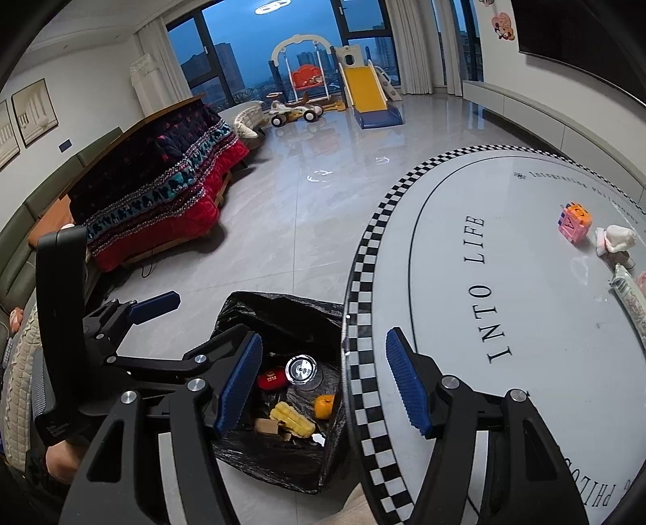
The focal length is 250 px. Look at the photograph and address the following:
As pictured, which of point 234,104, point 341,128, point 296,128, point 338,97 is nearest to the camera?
point 341,128

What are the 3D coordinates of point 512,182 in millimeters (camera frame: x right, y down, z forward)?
(302, -147, 297)

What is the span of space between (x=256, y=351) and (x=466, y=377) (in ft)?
0.502

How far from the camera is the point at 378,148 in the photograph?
56.08 inches

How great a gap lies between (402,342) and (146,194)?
1144 millimetres

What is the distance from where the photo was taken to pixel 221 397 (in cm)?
7.0

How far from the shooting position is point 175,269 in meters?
1.024

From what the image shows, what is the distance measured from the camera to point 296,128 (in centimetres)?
213.1

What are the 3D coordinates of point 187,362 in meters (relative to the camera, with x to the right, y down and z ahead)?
(-0.077, 0.050, 0.117)

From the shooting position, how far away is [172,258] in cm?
109.7

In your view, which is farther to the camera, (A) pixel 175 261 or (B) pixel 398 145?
(B) pixel 398 145

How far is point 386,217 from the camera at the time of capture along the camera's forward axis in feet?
0.956

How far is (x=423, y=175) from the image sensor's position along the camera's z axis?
342mm

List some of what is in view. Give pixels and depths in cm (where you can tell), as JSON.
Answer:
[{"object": "pink toy cube", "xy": [574, 222]}, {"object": "white cloth", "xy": [617, 238]}, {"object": "clear wrapper", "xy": [630, 299]}, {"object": "oval table", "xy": [524, 283], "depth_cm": 18.9}]

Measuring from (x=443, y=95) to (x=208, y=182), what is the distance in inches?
129.53

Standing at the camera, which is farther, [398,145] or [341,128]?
[341,128]

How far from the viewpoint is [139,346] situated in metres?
0.763

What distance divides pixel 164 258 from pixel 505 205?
1.388 m
